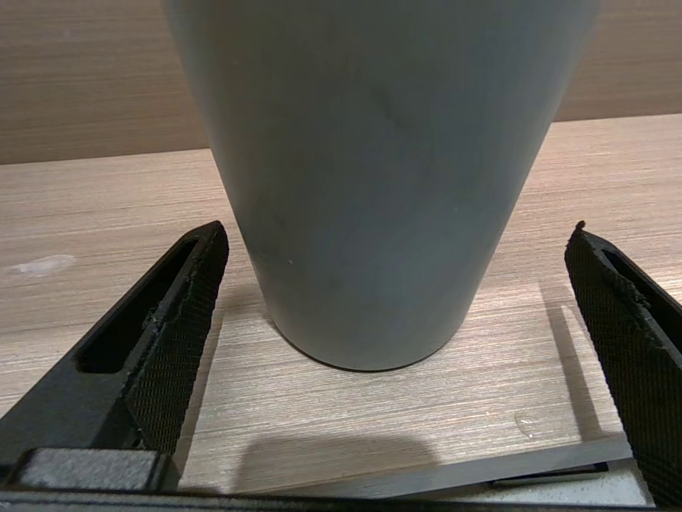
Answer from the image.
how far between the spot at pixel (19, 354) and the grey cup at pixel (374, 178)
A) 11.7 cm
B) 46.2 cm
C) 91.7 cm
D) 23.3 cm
A
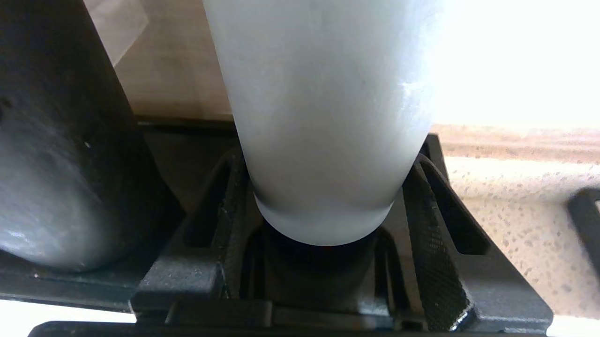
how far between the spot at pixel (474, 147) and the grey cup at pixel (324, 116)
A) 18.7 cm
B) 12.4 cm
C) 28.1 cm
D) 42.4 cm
A
